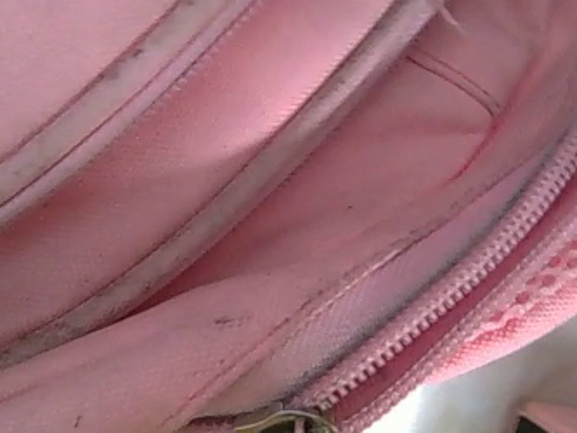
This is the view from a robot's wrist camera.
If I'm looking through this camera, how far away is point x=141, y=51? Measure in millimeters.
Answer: ~104 millimeters.
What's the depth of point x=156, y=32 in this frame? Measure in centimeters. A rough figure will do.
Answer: ~11 centimeters.
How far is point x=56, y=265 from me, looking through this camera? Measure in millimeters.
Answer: ~109 millimeters.
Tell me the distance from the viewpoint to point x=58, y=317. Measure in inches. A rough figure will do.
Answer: ~4 inches.
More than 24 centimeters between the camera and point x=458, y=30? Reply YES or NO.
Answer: NO.
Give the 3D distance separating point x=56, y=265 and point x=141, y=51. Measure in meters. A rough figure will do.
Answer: ~0.04 meters.
